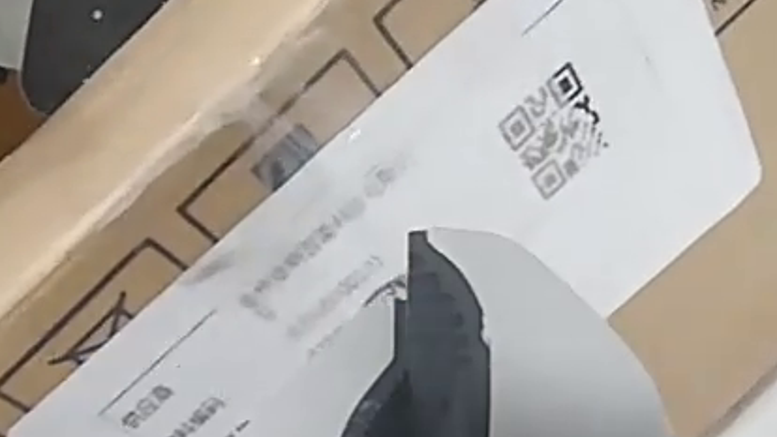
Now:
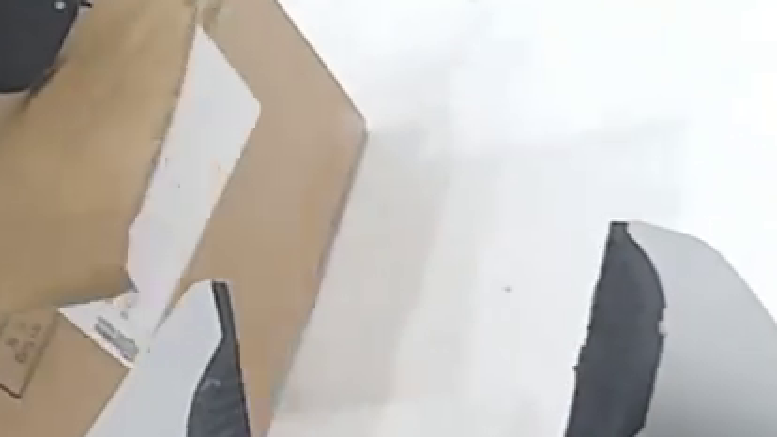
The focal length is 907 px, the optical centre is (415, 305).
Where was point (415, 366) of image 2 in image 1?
out of view
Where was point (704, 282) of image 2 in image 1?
moved
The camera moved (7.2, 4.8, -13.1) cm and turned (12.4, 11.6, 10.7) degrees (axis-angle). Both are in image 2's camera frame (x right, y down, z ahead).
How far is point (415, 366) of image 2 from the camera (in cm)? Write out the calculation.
Same point in image 1: out of view, so can't triangulate
Depth by eye ≈ 33.2 cm
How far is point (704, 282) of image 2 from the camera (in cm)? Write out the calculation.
Same point in image 1: it moved, so can't triangulate
Depth by eye ≈ 10.2 cm
